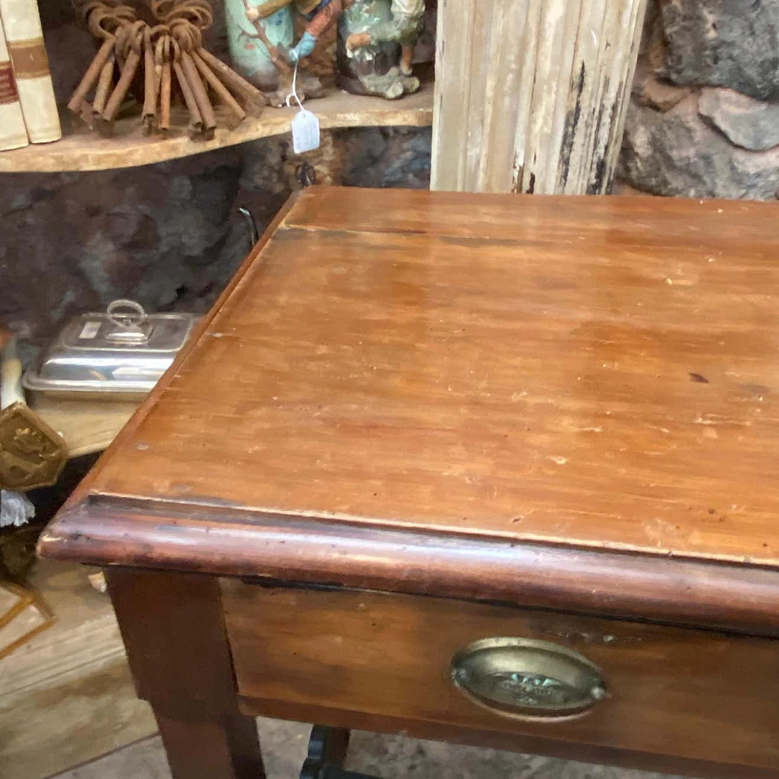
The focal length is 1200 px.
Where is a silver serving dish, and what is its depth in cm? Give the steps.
Pixel: (111, 353)
Edges: (22, 383), (196, 320)
Apparent span = √((196 - 22)² + (383 - 320)²) = 185 px
Actual span ≈ 25.0 cm
Depth = focal length · actual span / apparent span = 1200 · 25.0 / 185 = 162.2 cm
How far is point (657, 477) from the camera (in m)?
1.036
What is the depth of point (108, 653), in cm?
174.9
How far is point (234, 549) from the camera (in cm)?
100.6
